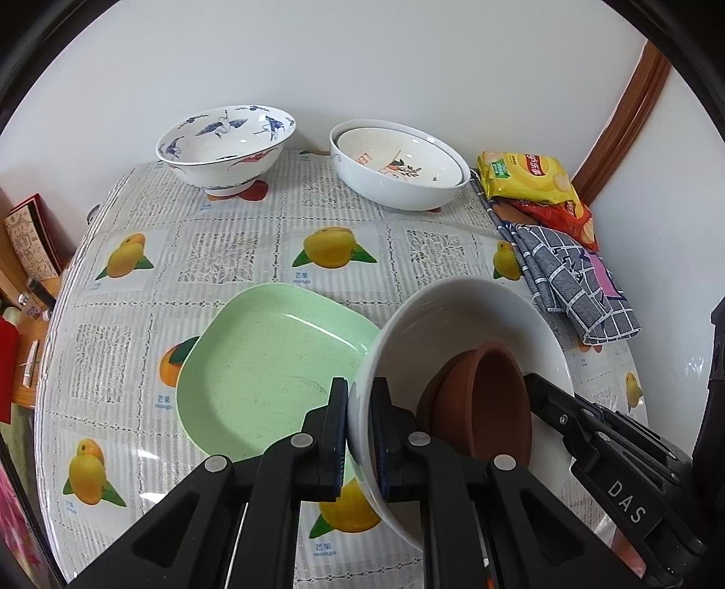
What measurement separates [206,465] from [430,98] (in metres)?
0.514

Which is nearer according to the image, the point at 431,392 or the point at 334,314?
the point at 431,392

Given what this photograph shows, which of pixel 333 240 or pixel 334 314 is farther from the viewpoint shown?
pixel 333 240

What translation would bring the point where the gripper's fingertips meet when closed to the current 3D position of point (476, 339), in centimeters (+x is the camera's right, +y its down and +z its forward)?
(6.3, -2.2, 0.7)

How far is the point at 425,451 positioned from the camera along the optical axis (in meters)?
0.071

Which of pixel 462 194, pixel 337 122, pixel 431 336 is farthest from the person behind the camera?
pixel 462 194

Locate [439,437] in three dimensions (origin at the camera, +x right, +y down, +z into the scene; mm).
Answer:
(30, 45, 93)

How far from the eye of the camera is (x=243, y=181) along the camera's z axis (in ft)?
0.904

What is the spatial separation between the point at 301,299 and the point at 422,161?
320mm

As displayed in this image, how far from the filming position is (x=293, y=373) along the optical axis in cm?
20.7

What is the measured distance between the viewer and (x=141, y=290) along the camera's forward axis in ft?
0.728

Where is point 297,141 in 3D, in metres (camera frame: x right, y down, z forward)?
(-0.099, -0.284, 0.385)

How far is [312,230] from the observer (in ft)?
0.981

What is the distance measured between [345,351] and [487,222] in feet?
1.056

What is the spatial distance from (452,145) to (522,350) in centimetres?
45.3

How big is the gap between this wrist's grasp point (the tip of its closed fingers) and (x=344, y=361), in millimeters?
87

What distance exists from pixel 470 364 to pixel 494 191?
1.336 ft

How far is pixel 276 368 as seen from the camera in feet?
0.678

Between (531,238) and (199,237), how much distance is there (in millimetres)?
418

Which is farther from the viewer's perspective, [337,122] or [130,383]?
[337,122]

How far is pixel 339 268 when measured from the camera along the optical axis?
28.0cm

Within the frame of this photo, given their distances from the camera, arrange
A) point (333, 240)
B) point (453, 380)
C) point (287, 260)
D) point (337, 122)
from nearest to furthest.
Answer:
1. point (453, 380)
2. point (287, 260)
3. point (333, 240)
4. point (337, 122)

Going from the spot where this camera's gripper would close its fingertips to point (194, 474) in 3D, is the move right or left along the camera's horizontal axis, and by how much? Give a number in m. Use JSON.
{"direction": "left", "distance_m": 0.044}

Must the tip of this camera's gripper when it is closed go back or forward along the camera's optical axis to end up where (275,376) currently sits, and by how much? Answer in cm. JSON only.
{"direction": "forward", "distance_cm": 7.3}

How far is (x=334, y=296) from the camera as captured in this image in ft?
0.863

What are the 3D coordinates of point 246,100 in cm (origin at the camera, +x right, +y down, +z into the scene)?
(-16.9, -32.4, 30.3)

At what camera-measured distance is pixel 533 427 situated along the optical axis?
12.3cm
